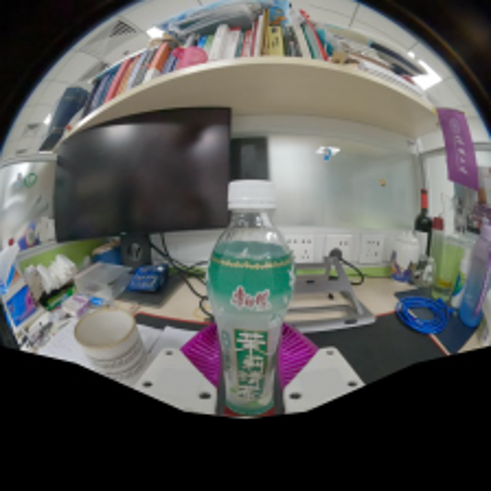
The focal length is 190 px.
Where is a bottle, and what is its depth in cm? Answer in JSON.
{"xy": [250, 272], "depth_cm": 9.5}
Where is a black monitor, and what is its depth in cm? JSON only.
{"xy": [158, 172], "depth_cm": 40.1}
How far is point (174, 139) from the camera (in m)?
0.388
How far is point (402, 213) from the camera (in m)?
0.465
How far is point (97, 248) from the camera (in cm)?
48.3
